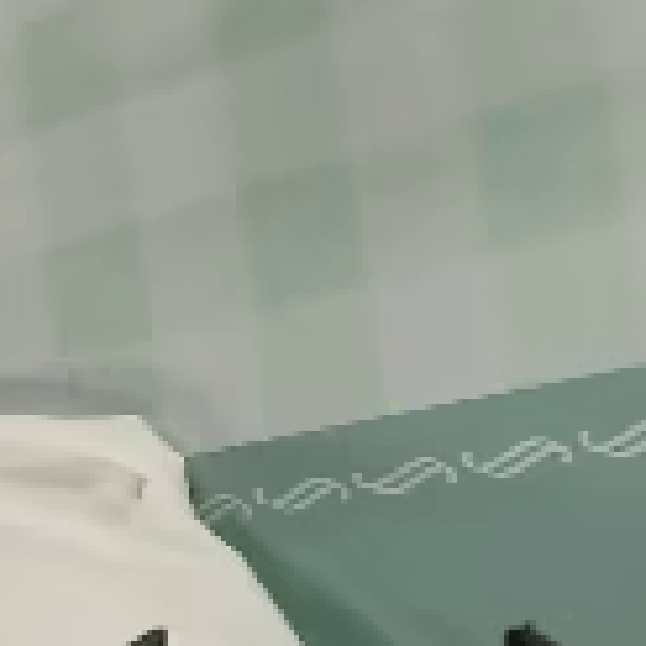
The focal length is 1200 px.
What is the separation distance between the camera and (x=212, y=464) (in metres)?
0.394

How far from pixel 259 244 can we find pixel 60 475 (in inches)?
4.20

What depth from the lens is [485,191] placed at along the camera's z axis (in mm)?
360

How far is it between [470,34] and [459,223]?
5.6cm

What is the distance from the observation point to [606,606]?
33.4 cm

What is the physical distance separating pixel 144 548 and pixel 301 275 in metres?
0.103

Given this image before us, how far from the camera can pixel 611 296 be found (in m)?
0.342

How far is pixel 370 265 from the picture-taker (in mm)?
375

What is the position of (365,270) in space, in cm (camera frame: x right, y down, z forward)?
(1.3, -1.6, 37.5)

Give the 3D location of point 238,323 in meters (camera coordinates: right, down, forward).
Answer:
(-0.027, 0.000, 0.394)

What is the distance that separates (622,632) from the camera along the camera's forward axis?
331mm

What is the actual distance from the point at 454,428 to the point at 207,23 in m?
0.159

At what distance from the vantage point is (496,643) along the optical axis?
0.347 meters

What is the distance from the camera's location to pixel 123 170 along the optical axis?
1.369ft

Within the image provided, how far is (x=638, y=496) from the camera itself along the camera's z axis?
1.095ft

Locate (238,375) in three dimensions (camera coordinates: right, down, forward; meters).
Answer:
(-0.027, 0.017, 0.392)

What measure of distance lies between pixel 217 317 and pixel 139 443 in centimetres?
5.1

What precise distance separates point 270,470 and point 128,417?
57 millimetres
